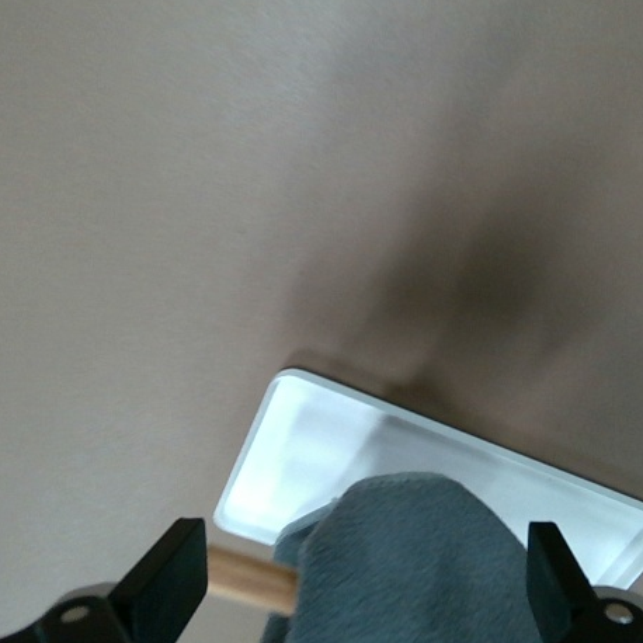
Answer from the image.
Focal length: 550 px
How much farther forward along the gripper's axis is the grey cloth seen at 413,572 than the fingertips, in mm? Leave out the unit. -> 23
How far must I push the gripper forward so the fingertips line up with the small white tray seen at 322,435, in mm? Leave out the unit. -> 119
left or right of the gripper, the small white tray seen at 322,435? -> left
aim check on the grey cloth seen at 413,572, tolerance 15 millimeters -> no
